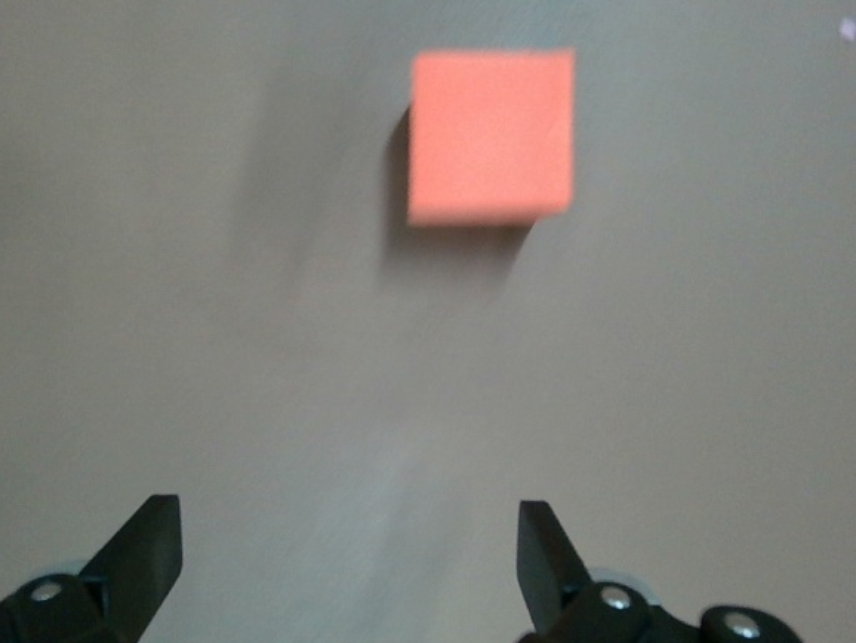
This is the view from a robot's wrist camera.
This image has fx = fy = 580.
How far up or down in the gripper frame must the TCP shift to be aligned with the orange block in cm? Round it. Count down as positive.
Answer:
-13
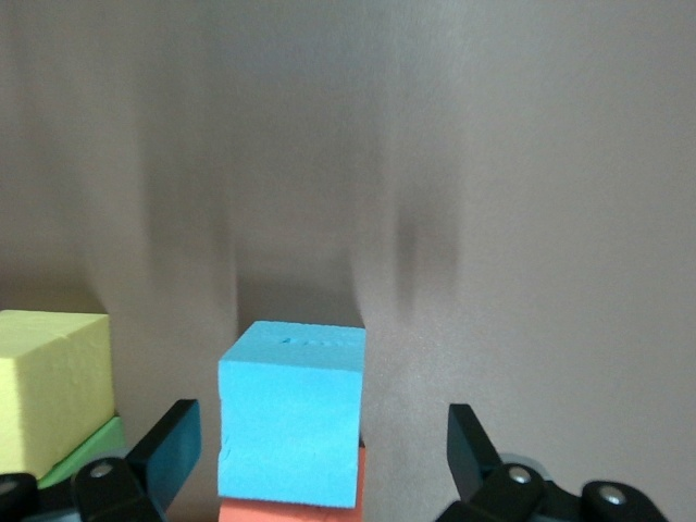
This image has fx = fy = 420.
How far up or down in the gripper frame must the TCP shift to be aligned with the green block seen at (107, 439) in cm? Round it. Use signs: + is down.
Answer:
4
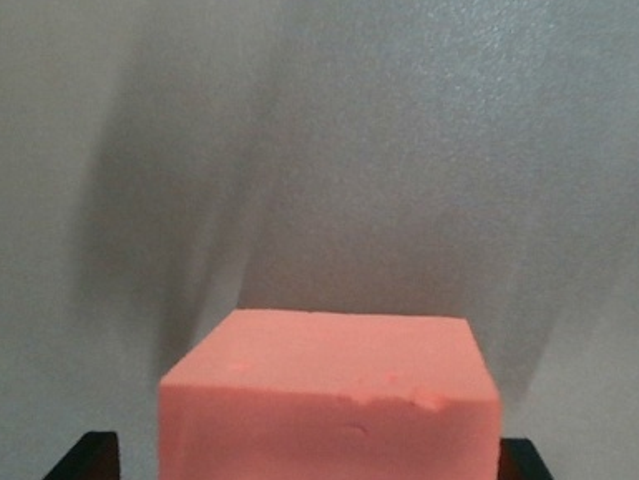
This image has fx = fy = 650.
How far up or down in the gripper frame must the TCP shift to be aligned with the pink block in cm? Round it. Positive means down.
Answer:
-3
